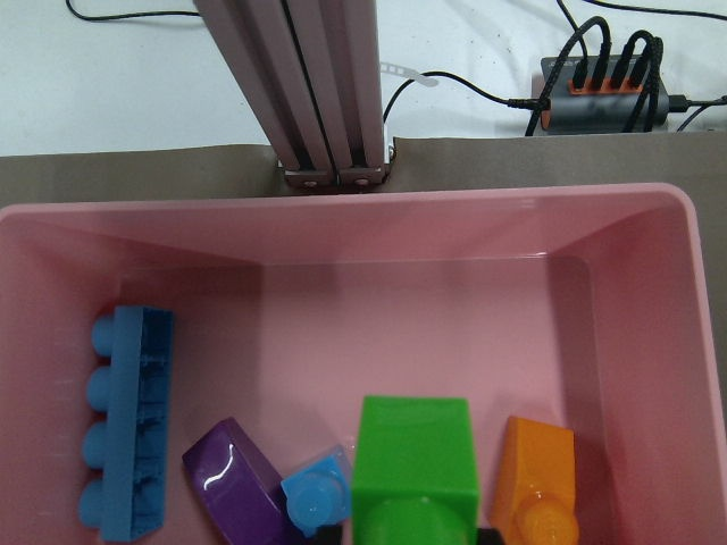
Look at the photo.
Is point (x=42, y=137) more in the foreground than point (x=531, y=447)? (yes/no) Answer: No
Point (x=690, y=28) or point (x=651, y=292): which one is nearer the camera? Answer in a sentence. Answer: It's point (x=651, y=292).
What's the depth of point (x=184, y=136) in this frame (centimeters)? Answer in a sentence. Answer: I'd say 48.0 cm.
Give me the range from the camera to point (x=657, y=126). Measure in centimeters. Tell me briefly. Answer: Approximately 43.6 cm.
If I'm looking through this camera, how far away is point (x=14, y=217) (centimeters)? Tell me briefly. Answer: Roughly 24.9 cm.
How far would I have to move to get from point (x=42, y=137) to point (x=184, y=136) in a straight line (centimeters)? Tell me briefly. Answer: Just about 13.6 cm.
